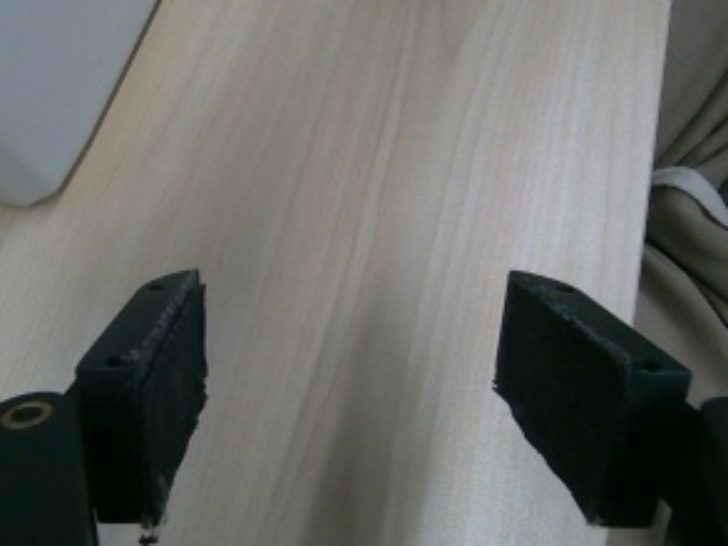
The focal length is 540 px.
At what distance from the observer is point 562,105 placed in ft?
0.612

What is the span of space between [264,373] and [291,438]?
0.064 feet

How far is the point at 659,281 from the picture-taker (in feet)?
0.865

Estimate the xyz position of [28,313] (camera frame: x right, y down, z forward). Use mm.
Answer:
(-101, 12, 151)

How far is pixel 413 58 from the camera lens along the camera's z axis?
187 millimetres

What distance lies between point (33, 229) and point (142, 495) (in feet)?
0.409

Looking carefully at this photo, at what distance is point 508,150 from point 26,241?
156mm

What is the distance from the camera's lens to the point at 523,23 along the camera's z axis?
0.195 metres

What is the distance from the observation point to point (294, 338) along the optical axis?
157 mm

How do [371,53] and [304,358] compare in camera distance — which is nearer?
[304,358]

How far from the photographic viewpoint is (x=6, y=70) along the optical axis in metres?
0.119

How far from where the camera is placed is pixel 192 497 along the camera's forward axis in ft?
0.466

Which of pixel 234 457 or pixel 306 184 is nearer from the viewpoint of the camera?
pixel 234 457

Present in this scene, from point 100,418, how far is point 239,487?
0.291 feet

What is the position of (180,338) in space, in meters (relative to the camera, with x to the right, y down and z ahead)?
(-0.029, 0.010, 0.082)

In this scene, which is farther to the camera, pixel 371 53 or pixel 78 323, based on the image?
pixel 371 53

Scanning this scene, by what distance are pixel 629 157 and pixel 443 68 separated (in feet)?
0.220

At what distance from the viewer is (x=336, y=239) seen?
16.6cm

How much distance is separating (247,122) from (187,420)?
11.5cm

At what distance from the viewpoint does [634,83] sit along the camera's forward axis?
19.2cm

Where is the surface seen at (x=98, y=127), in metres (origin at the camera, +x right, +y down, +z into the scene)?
(-0.088, -0.048, 0.169)
